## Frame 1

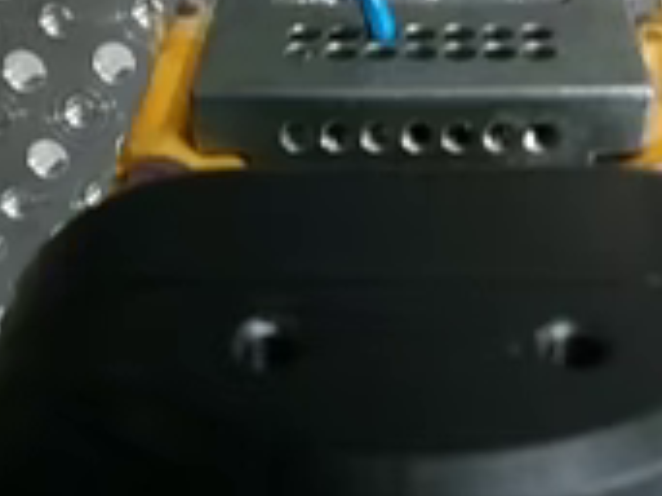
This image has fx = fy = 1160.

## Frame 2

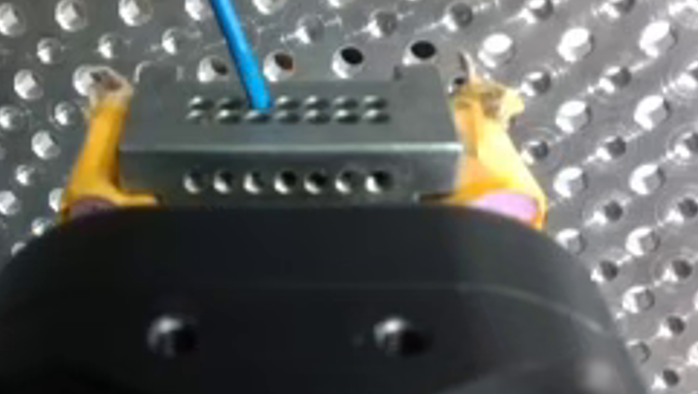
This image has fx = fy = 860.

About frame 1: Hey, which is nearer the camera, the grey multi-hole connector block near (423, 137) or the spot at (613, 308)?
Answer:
The spot at (613, 308)
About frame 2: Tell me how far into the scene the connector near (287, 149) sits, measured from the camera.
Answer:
Approximately 119 mm
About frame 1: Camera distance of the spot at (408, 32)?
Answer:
Approximately 128 mm
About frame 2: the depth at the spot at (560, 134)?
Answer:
Approximately 255 mm
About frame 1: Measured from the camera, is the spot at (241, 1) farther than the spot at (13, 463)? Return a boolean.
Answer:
True
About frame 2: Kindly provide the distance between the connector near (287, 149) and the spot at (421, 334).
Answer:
Approximately 47 mm
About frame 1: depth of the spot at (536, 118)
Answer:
Approximately 120 mm
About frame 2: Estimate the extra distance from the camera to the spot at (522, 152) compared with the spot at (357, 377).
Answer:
Approximately 185 mm
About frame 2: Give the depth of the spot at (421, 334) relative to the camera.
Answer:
Approximately 79 mm
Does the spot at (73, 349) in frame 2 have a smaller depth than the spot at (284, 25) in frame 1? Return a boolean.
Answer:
True
